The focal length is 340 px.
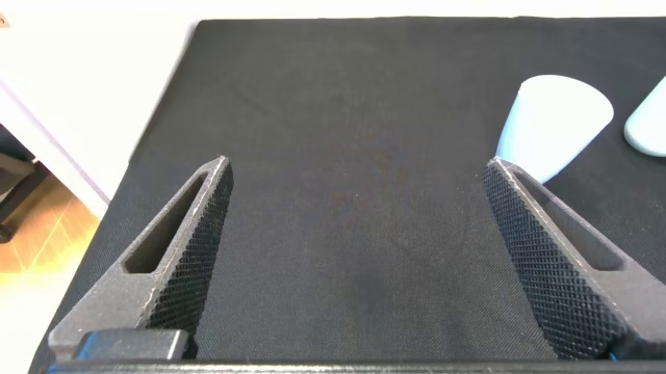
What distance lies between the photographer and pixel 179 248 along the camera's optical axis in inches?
3.40

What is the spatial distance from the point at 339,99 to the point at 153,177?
0.840 ft

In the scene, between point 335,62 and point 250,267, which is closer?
point 250,267

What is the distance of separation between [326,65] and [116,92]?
29.6cm

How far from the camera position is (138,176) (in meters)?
0.39

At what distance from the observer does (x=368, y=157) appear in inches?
15.68

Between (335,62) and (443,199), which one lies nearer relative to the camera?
(443,199)

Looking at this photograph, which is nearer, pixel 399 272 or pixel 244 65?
pixel 399 272

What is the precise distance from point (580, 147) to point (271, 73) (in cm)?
39.7

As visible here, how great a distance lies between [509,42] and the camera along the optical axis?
547 mm

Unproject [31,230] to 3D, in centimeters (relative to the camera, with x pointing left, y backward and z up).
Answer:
(106.6, -120.2, -16.1)

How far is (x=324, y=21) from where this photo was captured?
23.68 inches

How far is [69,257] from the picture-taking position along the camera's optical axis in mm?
1130

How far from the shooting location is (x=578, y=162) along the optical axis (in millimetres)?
385

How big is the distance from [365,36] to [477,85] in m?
0.20

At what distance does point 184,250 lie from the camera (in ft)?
0.28

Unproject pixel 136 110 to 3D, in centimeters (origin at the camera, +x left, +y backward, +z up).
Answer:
(26.3, -46.2, 10.4)

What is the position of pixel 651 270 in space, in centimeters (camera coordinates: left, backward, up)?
(-29.8, -30.5, -7.8)

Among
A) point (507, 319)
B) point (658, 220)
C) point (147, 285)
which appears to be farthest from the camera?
point (658, 220)

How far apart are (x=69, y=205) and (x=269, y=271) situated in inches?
52.34

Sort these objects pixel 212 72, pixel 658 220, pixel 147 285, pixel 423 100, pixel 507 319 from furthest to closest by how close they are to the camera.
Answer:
pixel 212 72 → pixel 423 100 → pixel 658 220 → pixel 507 319 → pixel 147 285

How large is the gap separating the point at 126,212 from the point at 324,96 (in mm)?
284

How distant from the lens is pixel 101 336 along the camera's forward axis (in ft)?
0.21
